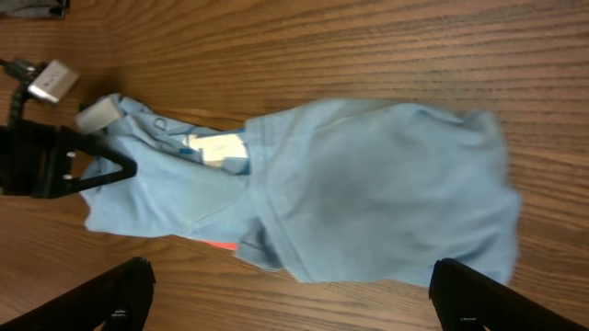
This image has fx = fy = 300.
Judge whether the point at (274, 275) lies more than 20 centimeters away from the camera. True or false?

True.

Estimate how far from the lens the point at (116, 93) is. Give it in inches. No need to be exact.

Approximately 13 inches.

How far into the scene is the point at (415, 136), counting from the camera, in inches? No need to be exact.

About 9 inches.

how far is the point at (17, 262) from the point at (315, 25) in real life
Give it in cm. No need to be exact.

My estimate is 57 centimeters.

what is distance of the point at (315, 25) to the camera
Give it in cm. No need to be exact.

Around 27 centimeters.

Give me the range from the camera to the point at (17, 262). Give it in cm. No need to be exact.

47 centimeters.

